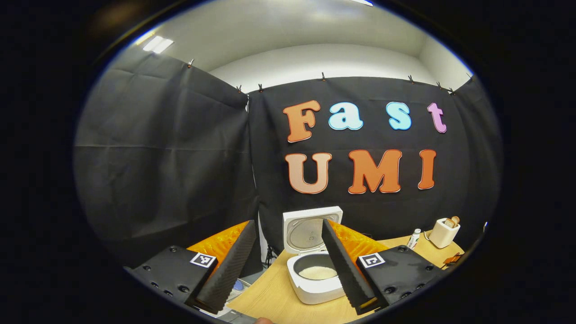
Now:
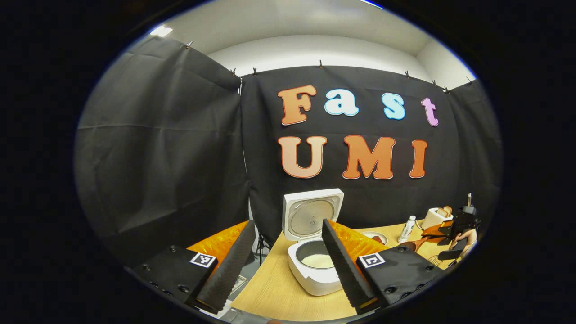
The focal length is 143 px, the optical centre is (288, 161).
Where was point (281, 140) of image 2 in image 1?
[287, 157]
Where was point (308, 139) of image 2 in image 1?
[314, 156]
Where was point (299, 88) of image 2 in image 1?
[303, 104]
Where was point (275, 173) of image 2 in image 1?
[283, 189]
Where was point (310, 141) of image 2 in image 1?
[316, 158]
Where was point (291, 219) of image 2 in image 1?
[290, 234]
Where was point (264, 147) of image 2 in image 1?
[272, 164]
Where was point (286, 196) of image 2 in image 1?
[284, 214]
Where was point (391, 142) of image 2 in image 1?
[397, 155]
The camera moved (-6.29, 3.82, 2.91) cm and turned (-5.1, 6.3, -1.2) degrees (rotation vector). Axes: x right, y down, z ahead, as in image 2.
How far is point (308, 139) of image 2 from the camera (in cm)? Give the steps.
Match in image 1: (314, 156)
Lens distortion: small
With the camera's turn undone = (314, 156) rotated by (5.1, -6.3, 1.2) degrees = (298, 144)
Shift in x = 298 − 308 = -10 px
Pixels from centre = 298 − 288 = 10 px
Depth = (focal length × move right − pixels from centre × move ahead) / shift = (143 × (-6.29) − 10 × 2.91) / (-10) = (-899.47 − 29.1) / (-10) = -928.57 / (-10) = 92.9 cm
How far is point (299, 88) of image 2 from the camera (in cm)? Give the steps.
Match in image 1: (303, 104)
Lens distortion: too large to triangulate
Depth ≈ 93.7 cm
